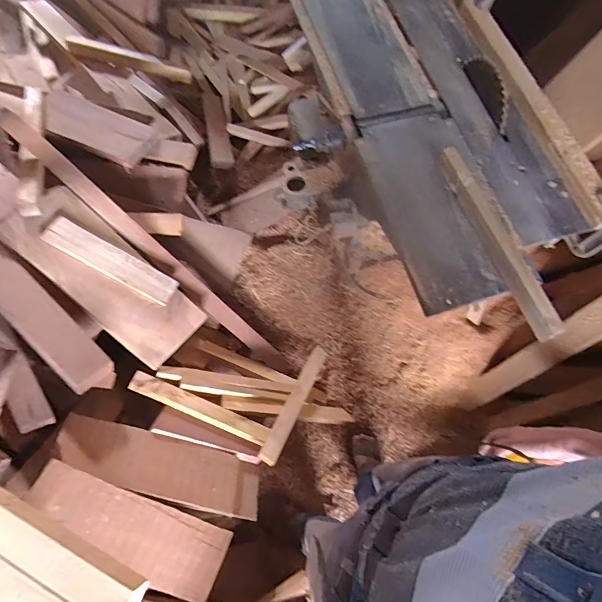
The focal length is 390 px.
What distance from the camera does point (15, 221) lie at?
3.258 feet

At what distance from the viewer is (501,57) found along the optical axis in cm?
100.5

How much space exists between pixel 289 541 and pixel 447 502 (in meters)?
1.01

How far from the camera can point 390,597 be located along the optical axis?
0.33m

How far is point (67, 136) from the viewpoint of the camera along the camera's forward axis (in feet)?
3.98

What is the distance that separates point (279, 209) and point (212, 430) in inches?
31.15

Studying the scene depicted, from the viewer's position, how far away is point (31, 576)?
1.648ft

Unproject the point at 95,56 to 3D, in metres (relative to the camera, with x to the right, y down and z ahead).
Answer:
(-0.861, -1.027, 1.632)

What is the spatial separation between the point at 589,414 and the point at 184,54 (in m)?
2.26

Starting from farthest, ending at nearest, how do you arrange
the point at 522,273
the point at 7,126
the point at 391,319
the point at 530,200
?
the point at 391,319
the point at 7,126
the point at 530,200
the point at 522,273

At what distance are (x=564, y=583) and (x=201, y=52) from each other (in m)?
2.32

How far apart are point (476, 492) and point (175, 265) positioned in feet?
3.35

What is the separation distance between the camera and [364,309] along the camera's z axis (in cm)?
134.1

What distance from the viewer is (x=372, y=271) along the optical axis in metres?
1.31

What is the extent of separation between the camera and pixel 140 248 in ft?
3.72

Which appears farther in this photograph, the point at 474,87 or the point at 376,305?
the point at 376,305

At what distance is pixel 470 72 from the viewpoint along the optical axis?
101.7 centimetres

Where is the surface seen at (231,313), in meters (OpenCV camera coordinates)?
(-0.228, 0.042, 1.269)

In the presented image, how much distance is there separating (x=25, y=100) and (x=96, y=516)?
4.195ft

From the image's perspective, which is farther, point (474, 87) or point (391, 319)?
point (391, 319)

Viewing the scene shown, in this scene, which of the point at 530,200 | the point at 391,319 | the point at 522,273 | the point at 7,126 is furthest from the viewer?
the point at 391,319

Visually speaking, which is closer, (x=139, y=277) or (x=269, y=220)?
(x=139, y=277)

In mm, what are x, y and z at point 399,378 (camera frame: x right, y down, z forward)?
(338, 264, 1328)
